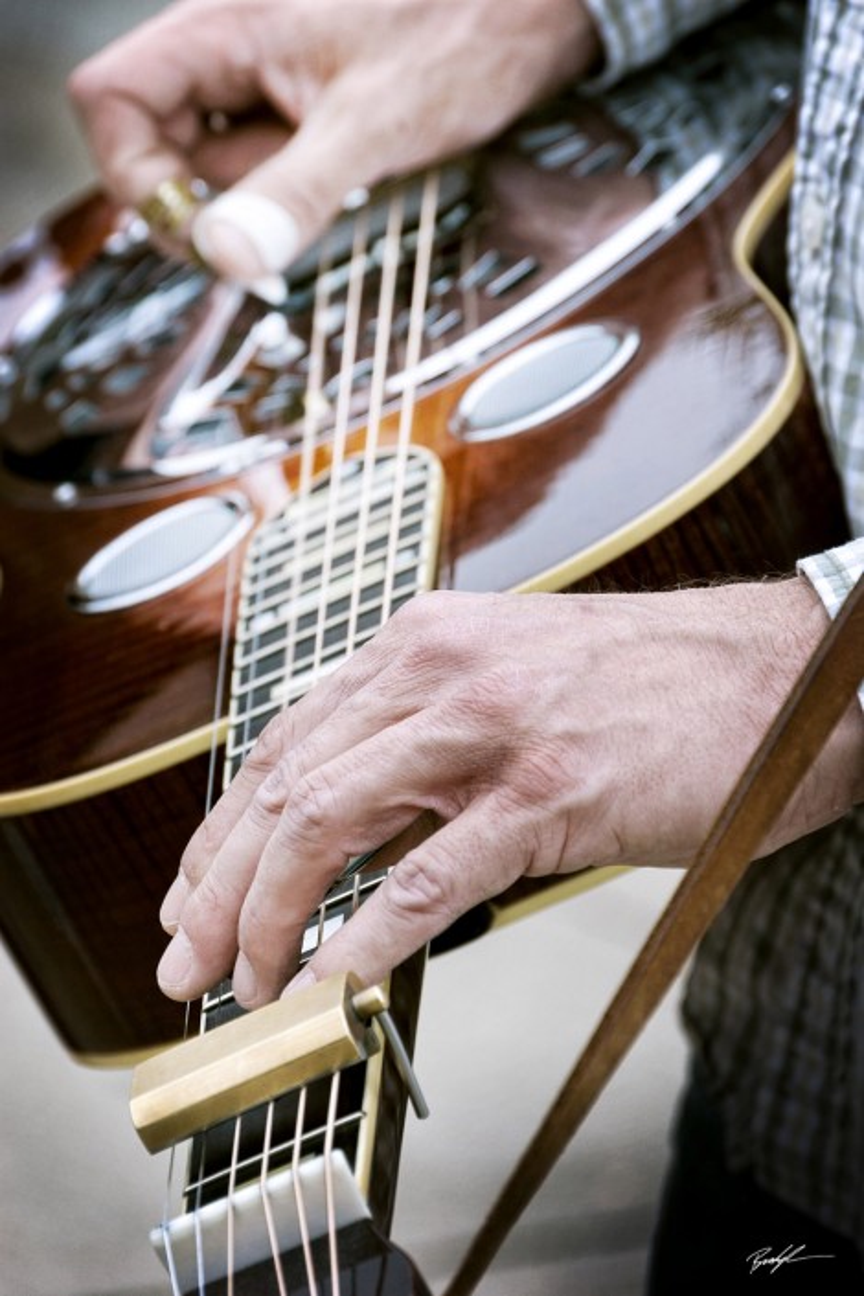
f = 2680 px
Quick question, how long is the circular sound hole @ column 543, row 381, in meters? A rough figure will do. 0.07 meters.
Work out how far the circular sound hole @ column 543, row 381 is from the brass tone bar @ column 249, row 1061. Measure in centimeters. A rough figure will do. 29 centimeters.
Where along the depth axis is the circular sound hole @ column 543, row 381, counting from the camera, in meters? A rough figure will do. 0.87 meters.
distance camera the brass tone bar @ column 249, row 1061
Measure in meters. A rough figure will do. 0.66 meters.
